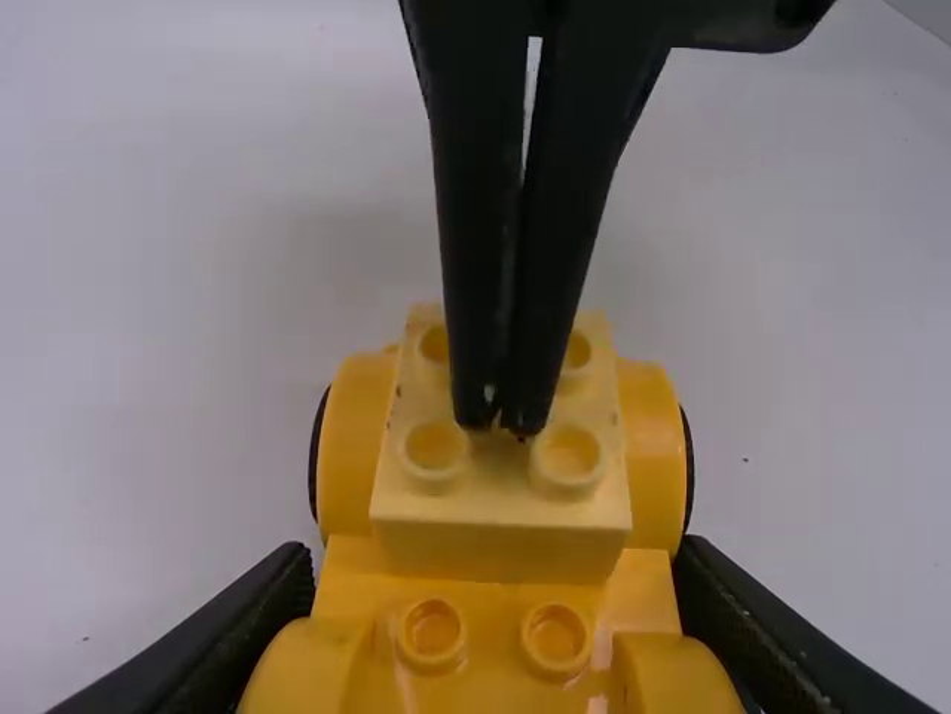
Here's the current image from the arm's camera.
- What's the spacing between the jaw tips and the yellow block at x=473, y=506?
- 0.029 metres
